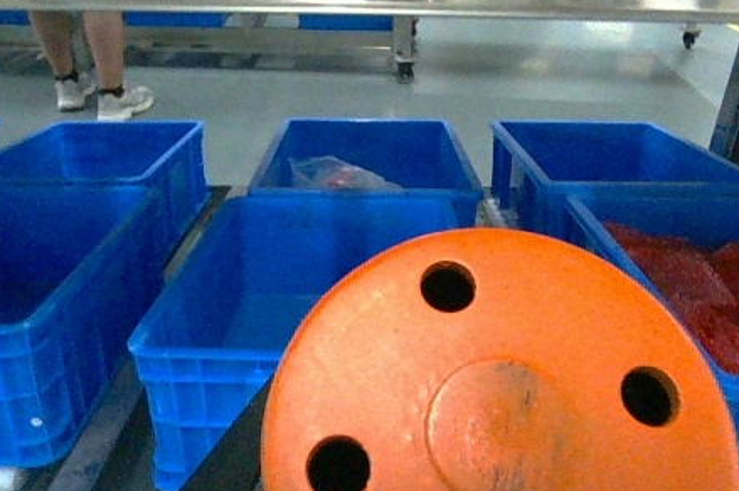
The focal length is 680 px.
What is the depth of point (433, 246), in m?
0.073
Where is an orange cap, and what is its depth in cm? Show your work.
Position in the image: (500, 444)
Edges: (265, 425), (731, 425)
Apparent size = 731 - 265 = 466 px
Actual size ≈ 4.6 cm
Depth = focal length * actual size / apparent size = 680 * 4.6 / 466 = 6.7 cm
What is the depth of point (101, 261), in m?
0.790
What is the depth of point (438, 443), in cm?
6.5
